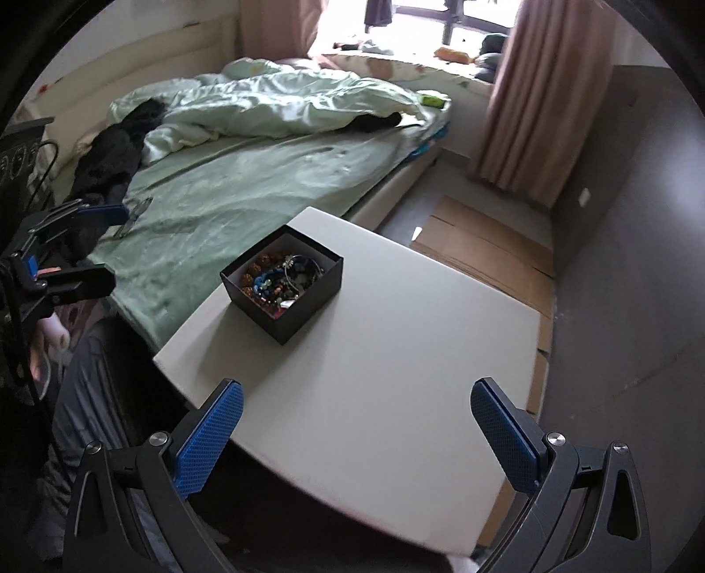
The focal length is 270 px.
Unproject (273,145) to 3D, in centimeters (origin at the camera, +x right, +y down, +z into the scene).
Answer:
(-22.5, -43.1, 62.6)

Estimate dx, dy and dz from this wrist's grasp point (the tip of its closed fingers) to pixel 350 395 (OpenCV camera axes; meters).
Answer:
(-0.006, 0.062, 0.153)

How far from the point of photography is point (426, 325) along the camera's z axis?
342 mm

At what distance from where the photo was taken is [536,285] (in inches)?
39.33

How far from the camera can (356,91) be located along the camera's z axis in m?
0.684

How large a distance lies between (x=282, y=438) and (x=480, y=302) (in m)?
0.316

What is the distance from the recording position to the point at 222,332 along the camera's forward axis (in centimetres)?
31.0

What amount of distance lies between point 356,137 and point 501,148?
1043 mm

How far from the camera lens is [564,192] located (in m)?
1.166

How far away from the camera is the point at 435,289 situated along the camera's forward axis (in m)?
0.375

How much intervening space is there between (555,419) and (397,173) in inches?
38.28

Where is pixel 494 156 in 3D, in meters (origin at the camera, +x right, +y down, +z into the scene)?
(0.802, -0.853, 1.260)

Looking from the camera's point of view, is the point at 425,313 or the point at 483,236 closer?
the point at 425,313

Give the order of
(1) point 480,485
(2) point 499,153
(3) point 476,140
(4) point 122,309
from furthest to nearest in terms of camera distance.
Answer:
(3) point 476,140 → (2) point 499,153 → (4) point 122,309 → (1) point 480,485

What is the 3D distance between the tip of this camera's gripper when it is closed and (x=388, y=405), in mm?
170

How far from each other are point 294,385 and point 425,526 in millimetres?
210

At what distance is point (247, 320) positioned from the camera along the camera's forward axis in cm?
32.4

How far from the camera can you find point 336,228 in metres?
0.433

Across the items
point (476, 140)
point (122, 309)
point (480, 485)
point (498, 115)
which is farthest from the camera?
point (476, 140)

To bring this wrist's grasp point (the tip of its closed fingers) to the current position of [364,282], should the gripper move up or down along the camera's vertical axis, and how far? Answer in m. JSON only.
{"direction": "up", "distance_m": 0.065}

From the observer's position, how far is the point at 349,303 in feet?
1.156

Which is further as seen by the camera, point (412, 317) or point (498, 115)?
point (498, 115)

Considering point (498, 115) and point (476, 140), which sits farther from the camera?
point (476, 140)

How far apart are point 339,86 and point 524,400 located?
4.320ft

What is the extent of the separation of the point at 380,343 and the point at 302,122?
677 mm

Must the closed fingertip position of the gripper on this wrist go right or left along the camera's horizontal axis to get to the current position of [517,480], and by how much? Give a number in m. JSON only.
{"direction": "right", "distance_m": 0.051}

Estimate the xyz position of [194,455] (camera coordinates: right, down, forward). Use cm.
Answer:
(-5.0, 4.7, 6.4)
